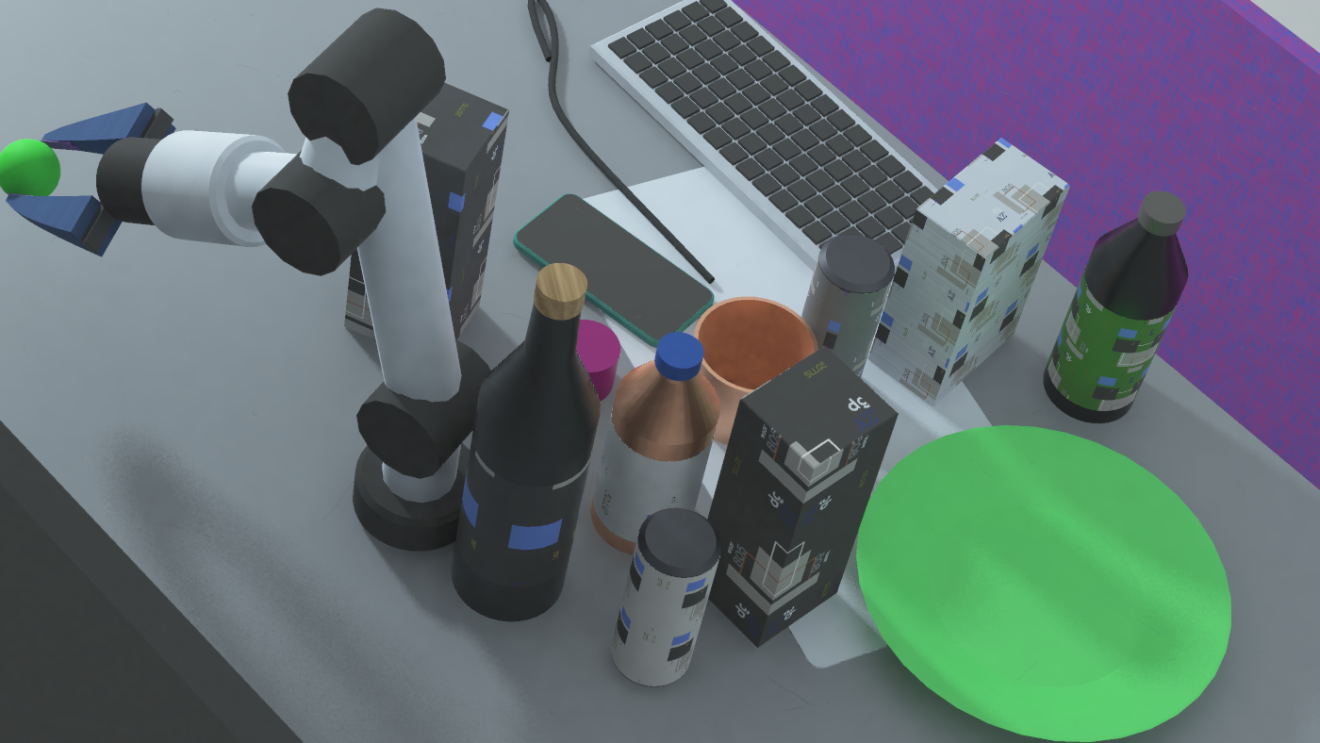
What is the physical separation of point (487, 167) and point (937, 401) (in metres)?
0.382

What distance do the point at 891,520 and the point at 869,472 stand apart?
148 mm

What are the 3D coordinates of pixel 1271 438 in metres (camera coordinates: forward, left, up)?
(2.417, -0.519, -0.057)

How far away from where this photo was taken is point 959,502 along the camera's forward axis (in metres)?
1.989

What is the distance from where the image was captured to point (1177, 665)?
75.58 inches

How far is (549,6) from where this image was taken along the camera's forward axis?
7.369ft

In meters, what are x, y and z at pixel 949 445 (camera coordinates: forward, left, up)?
(2.001, -0.204, -0.052)

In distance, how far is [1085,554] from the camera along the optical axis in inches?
77.99

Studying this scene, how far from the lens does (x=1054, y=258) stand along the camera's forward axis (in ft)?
8.244

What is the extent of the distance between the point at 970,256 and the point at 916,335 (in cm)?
10.2

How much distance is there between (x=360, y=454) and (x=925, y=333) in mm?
406

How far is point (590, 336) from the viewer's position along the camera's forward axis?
1999mm

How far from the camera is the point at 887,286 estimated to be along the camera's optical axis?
194.5 cm

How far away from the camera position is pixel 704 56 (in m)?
2.220

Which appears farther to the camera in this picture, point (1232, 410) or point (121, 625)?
point (1232, 410)

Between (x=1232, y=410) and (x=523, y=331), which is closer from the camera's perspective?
(x=523, y=331)

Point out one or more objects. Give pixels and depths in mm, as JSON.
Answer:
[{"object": "keyboard", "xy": [766, 126], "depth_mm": 2180}, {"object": "bottle", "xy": [1119, 314], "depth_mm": 1975}]

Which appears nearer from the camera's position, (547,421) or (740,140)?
(547,421)
